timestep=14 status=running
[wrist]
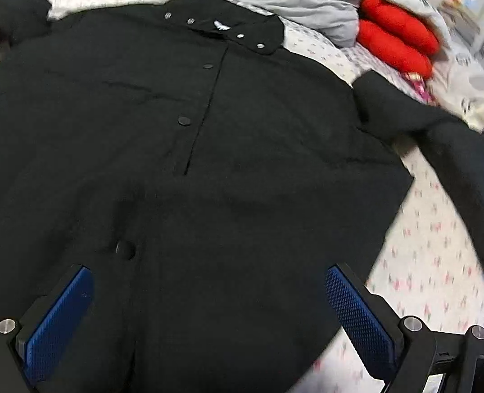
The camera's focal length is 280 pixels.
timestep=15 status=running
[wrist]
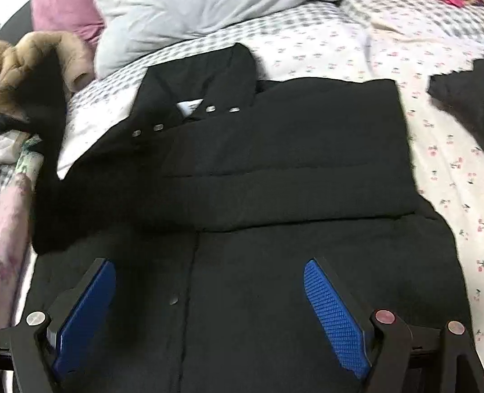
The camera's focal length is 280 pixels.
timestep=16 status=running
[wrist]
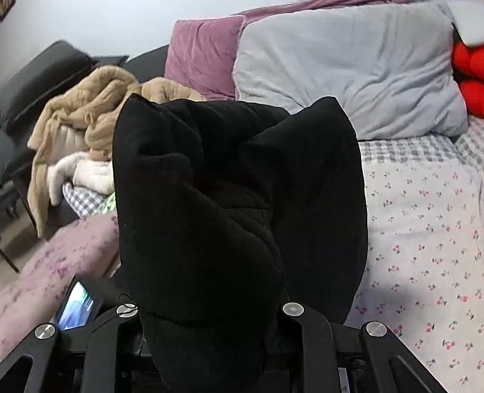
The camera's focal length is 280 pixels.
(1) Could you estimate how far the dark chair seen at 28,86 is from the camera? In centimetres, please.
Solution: About 94.1 cm
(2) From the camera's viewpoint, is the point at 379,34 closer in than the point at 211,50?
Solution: Yes
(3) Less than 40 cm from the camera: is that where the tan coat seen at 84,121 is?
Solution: No
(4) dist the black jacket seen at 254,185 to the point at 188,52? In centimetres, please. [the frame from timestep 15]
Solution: About 42.2 cm
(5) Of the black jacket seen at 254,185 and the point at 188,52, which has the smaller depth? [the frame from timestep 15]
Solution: The black jacket seen at 254,185
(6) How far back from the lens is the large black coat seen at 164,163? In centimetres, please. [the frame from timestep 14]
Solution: About 25.3 cm
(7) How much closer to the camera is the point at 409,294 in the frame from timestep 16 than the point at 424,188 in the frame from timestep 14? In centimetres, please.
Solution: 6.0 cm
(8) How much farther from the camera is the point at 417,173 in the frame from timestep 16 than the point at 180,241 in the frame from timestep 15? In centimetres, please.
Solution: 14.7 cm
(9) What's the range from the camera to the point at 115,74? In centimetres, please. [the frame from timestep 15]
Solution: About 68.5 cm
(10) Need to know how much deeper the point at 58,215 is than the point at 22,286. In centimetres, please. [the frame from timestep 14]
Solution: About 3.9 cm
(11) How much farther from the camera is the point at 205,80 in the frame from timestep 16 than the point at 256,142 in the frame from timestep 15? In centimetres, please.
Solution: 67.1 cm
